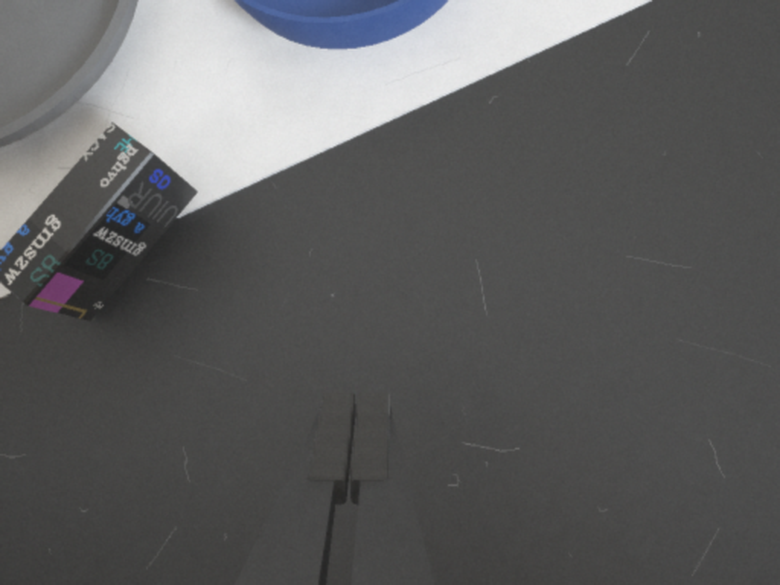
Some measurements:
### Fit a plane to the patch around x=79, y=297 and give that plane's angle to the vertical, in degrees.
0°

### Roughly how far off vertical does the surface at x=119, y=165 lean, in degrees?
90°

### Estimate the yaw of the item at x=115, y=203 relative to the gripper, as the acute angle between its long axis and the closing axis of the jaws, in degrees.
52°

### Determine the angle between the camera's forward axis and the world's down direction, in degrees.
14°

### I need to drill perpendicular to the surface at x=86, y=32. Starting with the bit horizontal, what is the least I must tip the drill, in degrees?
89°

